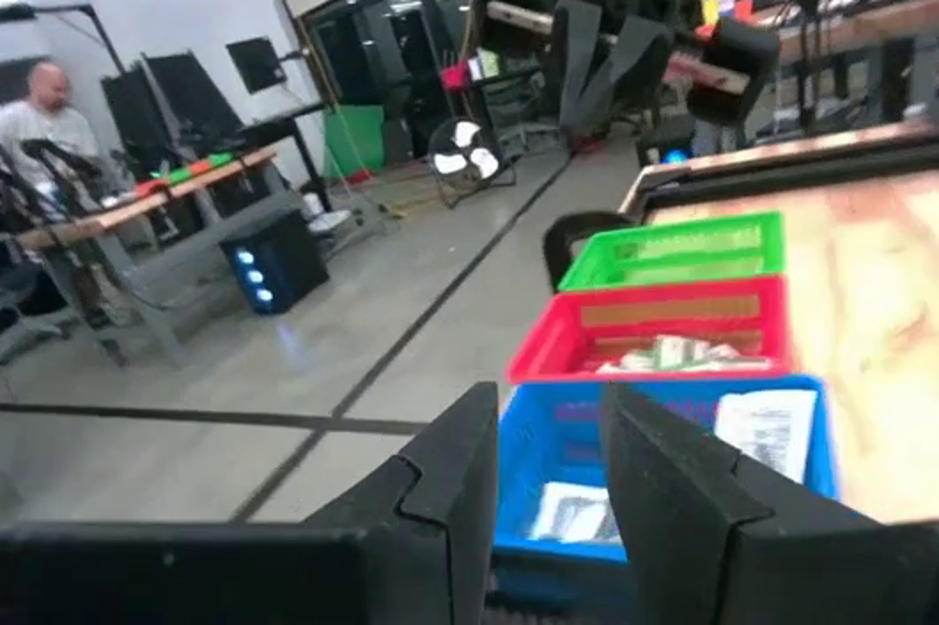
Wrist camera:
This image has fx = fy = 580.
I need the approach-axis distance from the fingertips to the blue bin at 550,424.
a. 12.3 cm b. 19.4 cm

b. 19.4 cm

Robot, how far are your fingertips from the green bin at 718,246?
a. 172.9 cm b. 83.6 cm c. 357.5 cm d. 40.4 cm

d. 40.4 cm

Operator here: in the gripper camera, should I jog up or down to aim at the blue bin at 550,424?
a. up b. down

b. down

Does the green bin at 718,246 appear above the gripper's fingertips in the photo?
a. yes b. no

a. yes

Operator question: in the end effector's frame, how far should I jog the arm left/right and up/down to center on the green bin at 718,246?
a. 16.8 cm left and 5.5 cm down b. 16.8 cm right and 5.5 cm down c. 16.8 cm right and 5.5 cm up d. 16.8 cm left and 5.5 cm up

b. 16.8 cm right and 5.5 cm down

